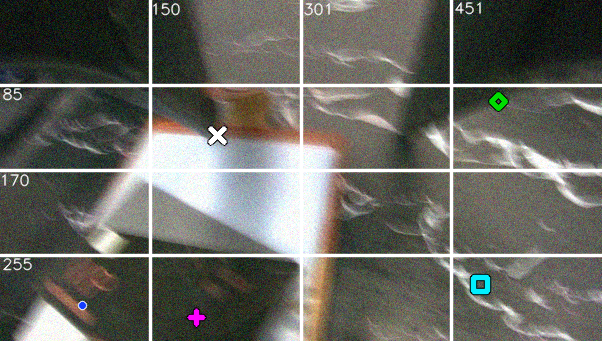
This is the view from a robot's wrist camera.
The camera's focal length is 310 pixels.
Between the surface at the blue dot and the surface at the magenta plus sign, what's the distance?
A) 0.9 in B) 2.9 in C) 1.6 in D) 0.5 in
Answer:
C) 1.6 in
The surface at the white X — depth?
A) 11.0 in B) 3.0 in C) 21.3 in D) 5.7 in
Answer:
D) 5.7 in
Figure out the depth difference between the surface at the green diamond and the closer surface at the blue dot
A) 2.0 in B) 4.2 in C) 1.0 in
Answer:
A) 2.0 in
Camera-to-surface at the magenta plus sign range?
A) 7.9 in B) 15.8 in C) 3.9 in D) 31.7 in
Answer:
C) 3.9 in
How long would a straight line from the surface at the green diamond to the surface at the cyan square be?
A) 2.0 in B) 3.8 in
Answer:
B) 3.8 in
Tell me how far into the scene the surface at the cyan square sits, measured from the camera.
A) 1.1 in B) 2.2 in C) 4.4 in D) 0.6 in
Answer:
C) 4.4 in
